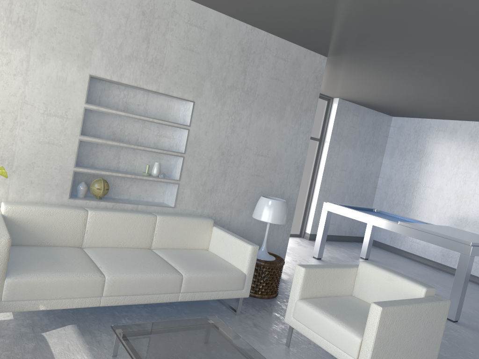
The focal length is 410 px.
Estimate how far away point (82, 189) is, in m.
3.390
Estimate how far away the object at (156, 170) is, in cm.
376.7
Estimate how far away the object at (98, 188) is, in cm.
349.7
